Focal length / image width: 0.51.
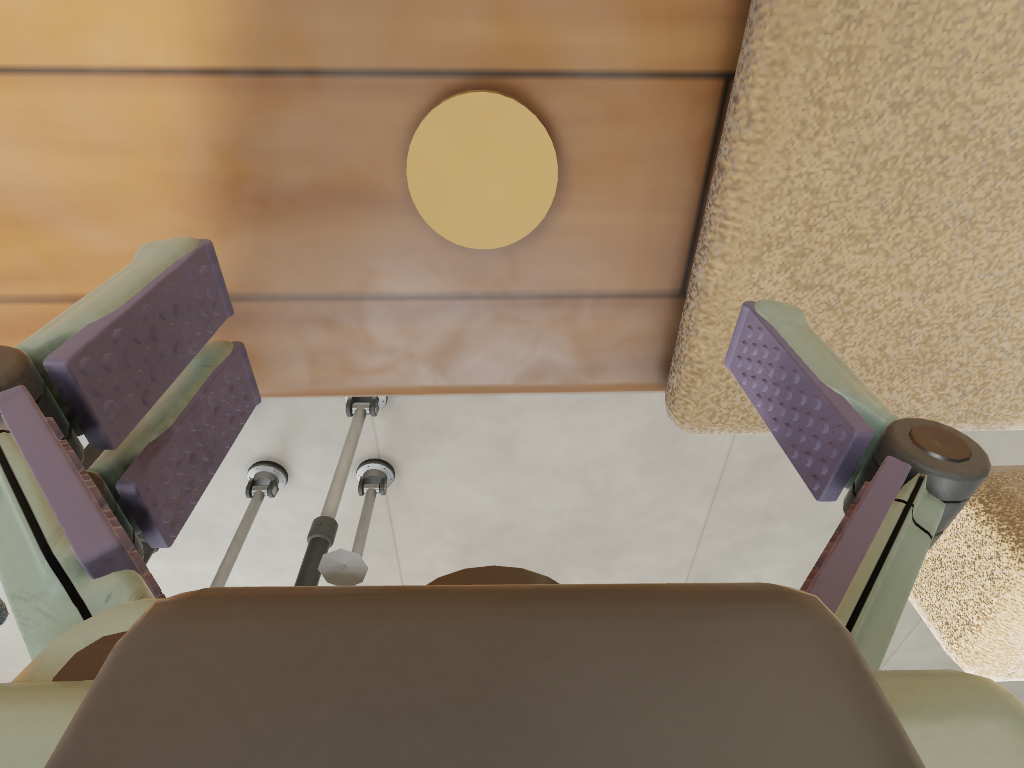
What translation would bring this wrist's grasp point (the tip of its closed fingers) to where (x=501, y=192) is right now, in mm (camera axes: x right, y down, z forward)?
(1, -64, 85)

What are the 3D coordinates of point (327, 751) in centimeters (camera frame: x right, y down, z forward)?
(-0.6, 1.2, 1.8)

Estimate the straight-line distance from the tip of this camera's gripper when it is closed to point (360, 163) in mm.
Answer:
124

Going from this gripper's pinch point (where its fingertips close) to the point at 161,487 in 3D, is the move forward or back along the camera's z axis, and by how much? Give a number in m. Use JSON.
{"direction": "back", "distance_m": 0.031}

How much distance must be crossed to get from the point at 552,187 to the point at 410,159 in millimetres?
57

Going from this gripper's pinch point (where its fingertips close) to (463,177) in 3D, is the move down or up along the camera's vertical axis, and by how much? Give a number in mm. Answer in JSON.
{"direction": "up", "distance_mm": 69}

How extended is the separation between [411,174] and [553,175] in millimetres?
56

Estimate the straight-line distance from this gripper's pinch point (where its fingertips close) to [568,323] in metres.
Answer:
0.134

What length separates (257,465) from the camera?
1333 mm

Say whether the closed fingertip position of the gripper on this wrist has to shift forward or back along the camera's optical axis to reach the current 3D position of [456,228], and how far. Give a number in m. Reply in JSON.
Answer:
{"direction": "forward", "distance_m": 0.093}

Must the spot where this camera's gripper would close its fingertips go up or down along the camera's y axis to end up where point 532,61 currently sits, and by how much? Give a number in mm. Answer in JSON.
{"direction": "up", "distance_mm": 104}

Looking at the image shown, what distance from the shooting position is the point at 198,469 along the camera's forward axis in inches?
4.44

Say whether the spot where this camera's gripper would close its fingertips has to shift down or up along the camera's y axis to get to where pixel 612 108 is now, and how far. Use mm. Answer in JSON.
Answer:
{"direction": "up", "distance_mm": 92}

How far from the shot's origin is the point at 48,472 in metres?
0.061

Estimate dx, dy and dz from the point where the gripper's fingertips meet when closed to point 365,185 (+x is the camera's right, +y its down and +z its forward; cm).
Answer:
(-5.5, -6.8, 8.8)

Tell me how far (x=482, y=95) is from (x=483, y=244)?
0.057 metres

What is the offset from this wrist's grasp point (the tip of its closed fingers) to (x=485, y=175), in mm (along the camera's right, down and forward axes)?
(-5, -69, 81)

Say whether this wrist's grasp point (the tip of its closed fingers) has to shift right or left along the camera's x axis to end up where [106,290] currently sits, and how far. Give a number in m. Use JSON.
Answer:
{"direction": "left", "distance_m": 0.066}

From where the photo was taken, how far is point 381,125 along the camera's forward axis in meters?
0.207

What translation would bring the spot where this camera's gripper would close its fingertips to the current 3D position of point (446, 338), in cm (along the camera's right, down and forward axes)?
(-2.7, -0.9, 13.1)
